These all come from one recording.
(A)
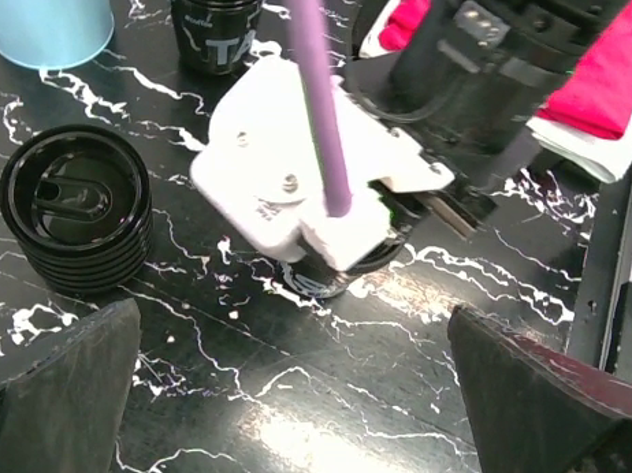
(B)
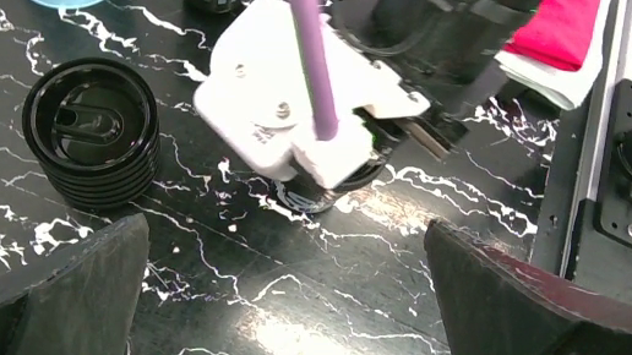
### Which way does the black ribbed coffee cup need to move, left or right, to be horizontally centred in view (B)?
right

